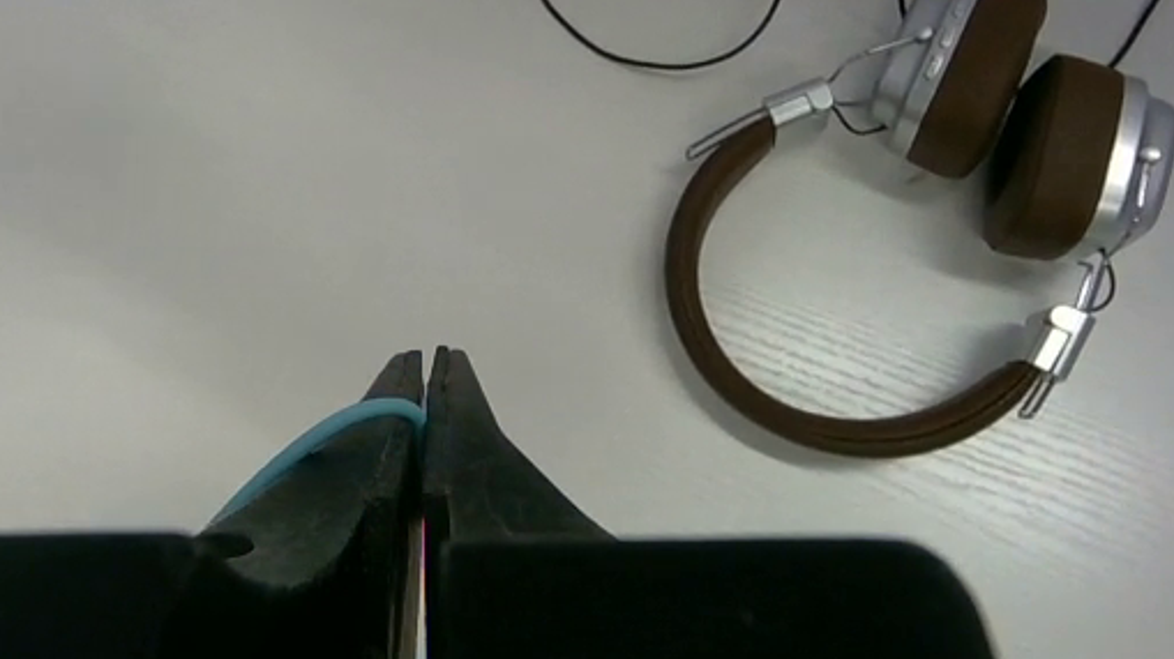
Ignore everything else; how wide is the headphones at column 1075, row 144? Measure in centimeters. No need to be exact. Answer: 19 centimeters
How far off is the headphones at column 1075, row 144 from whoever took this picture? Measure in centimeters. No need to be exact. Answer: 32 centimeters
